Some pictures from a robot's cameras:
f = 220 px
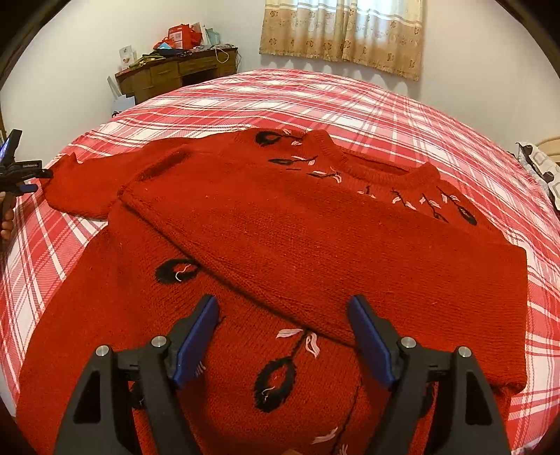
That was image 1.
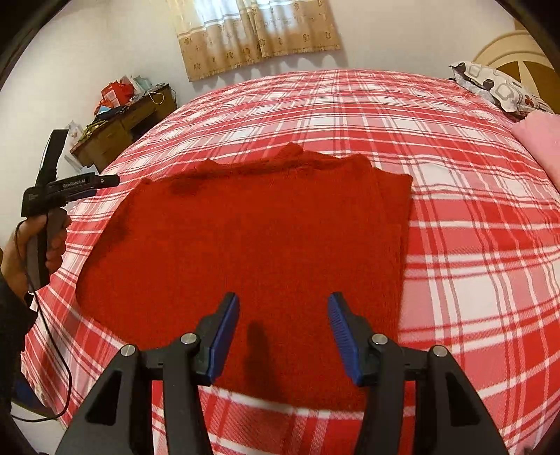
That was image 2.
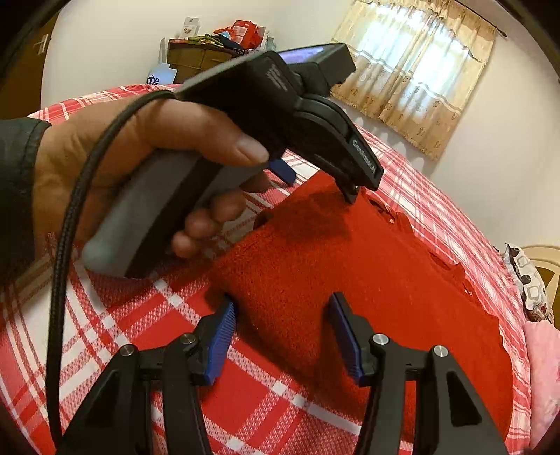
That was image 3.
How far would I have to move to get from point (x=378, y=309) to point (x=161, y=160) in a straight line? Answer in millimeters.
152mm
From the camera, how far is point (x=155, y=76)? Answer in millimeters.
1230mm
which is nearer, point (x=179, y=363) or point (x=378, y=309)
Point (x=179, y=363)
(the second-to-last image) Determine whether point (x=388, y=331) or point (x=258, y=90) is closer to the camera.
Point (x=388, y=331)
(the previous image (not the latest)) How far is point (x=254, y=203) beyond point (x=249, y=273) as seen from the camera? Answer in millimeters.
53mm
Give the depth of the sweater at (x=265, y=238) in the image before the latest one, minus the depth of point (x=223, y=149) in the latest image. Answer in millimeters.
113mm
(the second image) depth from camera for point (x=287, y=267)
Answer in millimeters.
169mm
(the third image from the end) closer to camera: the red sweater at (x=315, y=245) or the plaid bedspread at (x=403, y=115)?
The red sweater
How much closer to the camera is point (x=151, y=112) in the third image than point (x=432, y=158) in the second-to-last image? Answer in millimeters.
167mm
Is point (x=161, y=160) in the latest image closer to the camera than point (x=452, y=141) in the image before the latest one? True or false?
True
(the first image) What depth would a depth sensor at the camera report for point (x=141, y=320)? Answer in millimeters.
95mm
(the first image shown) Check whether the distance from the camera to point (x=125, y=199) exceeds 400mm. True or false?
False
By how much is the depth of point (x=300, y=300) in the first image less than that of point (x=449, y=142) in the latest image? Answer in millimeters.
1255mm
